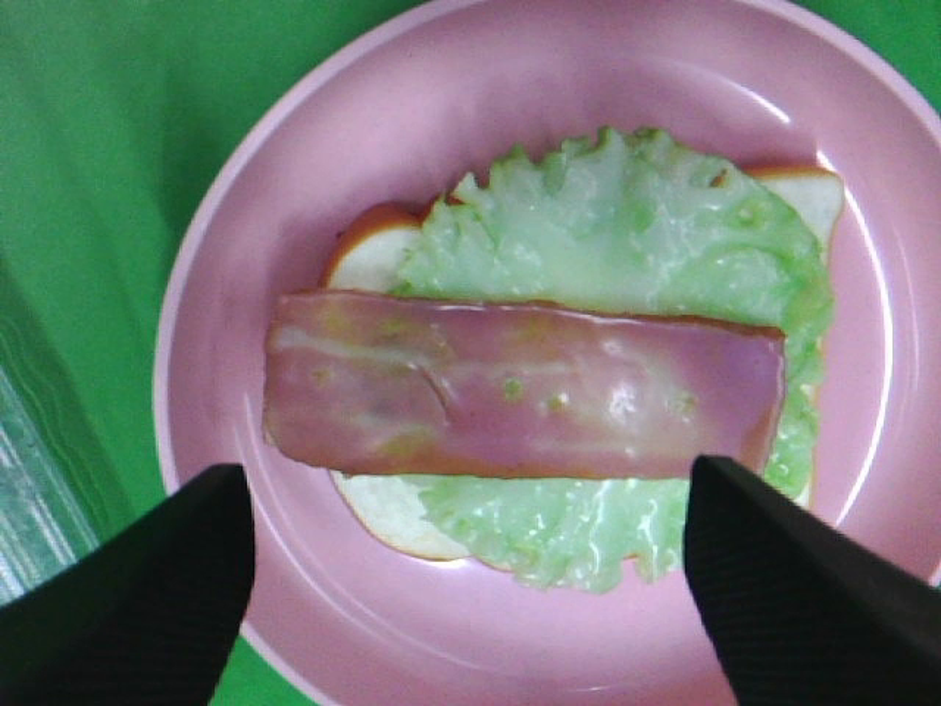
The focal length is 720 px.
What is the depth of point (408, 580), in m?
0.211
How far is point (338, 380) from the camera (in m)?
0.174
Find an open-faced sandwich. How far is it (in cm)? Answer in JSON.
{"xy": [510, 361], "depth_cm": 17.3}
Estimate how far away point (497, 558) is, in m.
0.192
